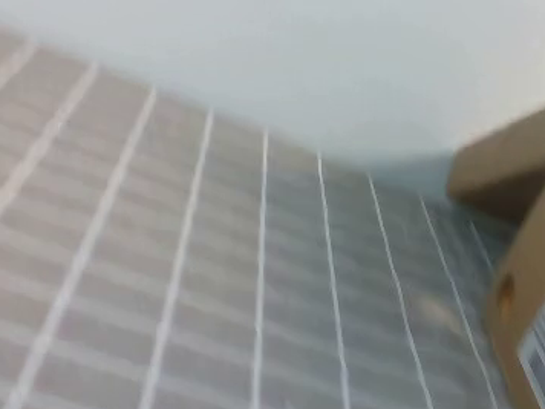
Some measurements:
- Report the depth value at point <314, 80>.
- 75.2 cm.
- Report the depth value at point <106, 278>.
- 52.4 cm.
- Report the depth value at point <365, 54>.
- 74.3 cm.
